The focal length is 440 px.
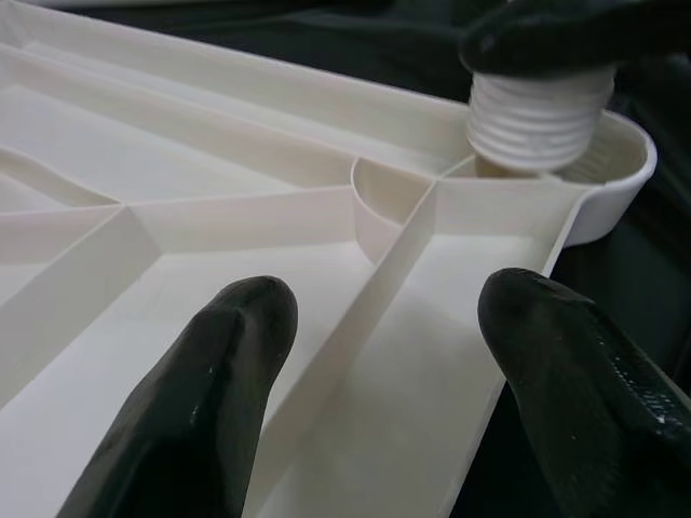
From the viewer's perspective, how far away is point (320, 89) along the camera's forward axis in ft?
0.748

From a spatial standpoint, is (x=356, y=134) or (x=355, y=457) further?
(x=356, y=134)

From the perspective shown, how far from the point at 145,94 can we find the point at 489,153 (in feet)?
0.622

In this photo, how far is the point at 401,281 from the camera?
0.170 meters

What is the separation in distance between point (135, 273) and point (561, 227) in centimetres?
17.5

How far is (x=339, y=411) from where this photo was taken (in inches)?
5.22

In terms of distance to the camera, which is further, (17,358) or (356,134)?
(356,134)

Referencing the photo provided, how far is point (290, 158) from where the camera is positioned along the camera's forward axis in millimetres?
209

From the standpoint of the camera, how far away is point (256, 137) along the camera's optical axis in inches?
8.47

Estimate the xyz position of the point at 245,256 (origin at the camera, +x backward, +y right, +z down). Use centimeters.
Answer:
(-19.0, -4.6, -0.2)

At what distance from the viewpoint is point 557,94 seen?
15.0 centimetres

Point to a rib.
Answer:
[357, 313]

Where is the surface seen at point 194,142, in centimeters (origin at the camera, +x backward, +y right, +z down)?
(-24.1, -8.6, -6.5)

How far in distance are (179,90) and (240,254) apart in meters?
0.149

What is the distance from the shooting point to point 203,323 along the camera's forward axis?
0.072m

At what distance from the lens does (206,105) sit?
26.5 centimetres

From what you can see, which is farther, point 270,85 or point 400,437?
point 270,85

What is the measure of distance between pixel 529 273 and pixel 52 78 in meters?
0.327
